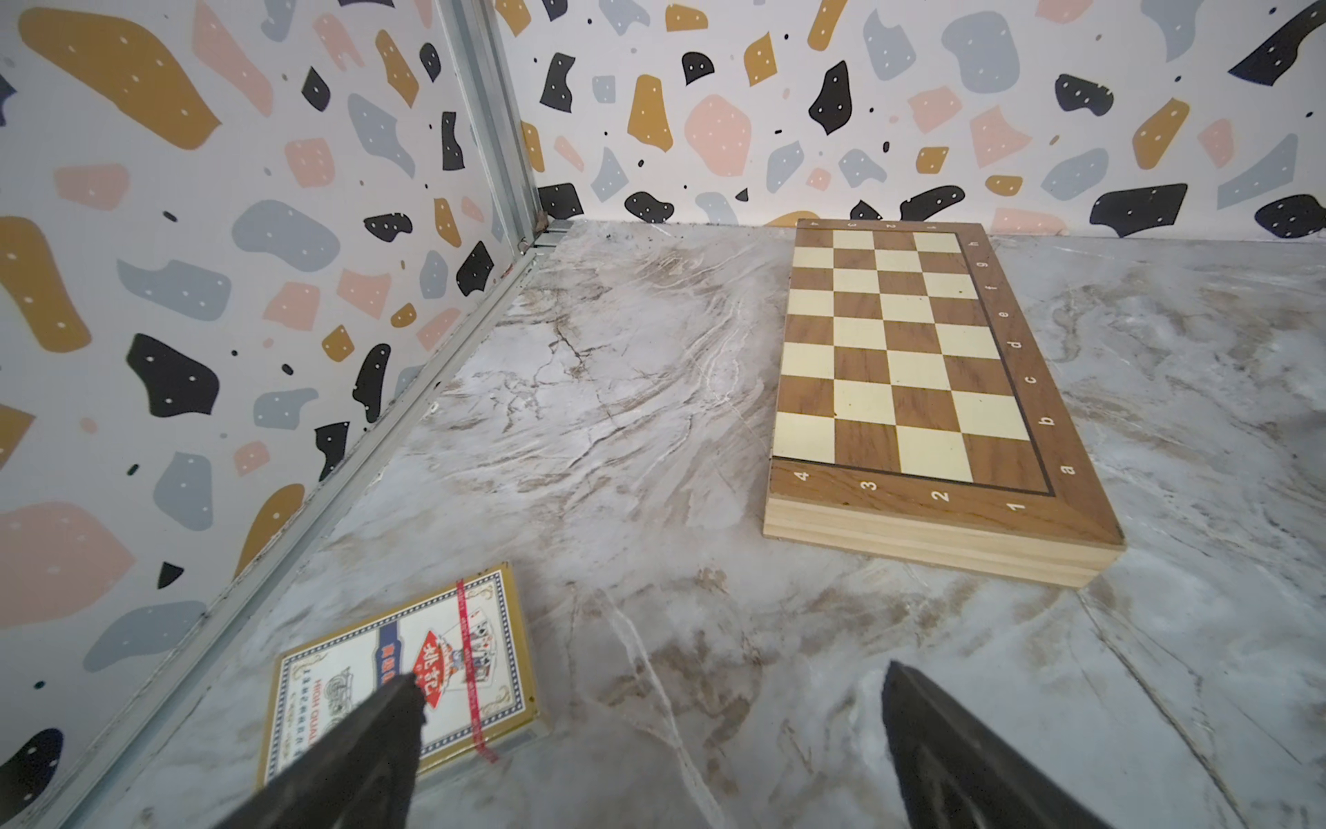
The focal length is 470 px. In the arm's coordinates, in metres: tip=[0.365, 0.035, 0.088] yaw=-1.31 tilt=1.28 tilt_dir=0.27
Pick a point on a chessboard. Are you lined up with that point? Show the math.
Chessboard: pixel (932, 464)
Spot straight below the gripper: (671, 786)
Offset right in the picture ~ 0.108 m
Offset up in the picture ~ 0.090 m
Picture right, in the arm's axes = (cos(yaw), sin(yaw)) = (cos(-1.31), sin(-1.31)) = (0.258, -0.966)
Picture up, in the arm's axes = (-sin(yaw), cos(yaw)) = (0.966, 0.258)
Move = offset right * picture right + offset up * picture up = 0.108 * (0.258, -0.966) + 0.090 * (0.966, 0.258) = (0.115, -0.081) m
Target = tip + move = (0.365, 0.035) + (0.115, -0.081) = (0.480, -0.046) m
Distance to move = sqrt(0.115**2 + (-0.081)**2) = 0.141 m
Lined up (within 0.02 m)? 0.141 >= 0.02, so no
